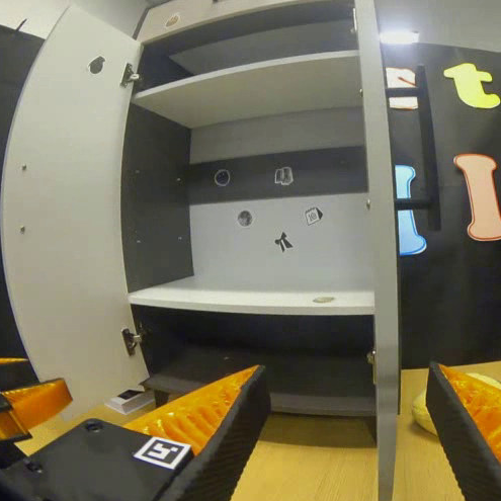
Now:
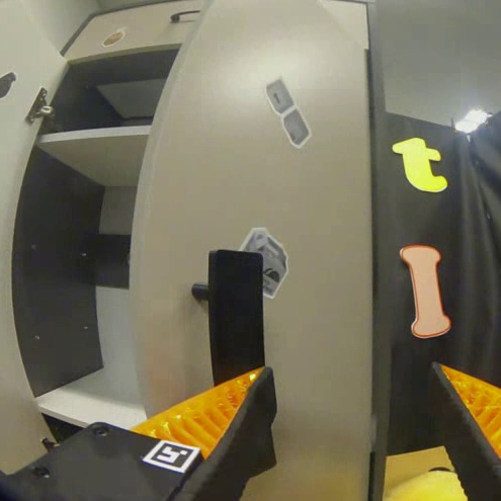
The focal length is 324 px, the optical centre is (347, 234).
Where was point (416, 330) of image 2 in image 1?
[473, 232]
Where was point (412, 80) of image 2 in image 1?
[450, 15]
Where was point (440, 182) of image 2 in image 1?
[493, 99]
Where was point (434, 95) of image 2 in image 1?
[476, 26]
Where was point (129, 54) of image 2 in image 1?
[186, 29]
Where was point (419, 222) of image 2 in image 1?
[473, 135]
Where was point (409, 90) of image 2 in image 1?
[449, 24]
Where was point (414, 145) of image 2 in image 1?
[465, 69]
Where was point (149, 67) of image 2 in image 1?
[205, 36]
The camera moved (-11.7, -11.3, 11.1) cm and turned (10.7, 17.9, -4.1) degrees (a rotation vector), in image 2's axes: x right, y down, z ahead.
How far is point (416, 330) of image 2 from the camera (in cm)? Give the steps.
Same point in image 1: (473, 232)
Lens distortion: too large to triangulate
Depth ~ 86.3 cm
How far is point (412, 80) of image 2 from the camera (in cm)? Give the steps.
Same point in image 1: (450, 15)
Lens distortion: too large to triangulate
Depth ~ 126.9 cm
